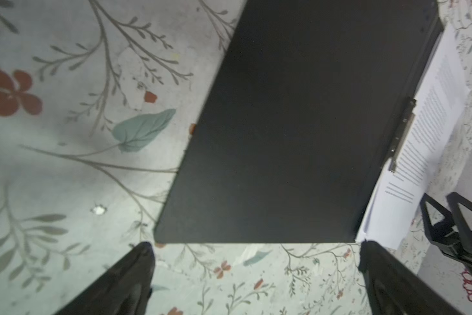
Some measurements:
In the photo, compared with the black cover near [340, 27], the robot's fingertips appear lower.
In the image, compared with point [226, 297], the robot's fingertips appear higher.
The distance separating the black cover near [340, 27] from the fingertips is 0.172 m.
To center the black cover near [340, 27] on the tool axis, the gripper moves 0.070 m to the right and 0.079 m up.
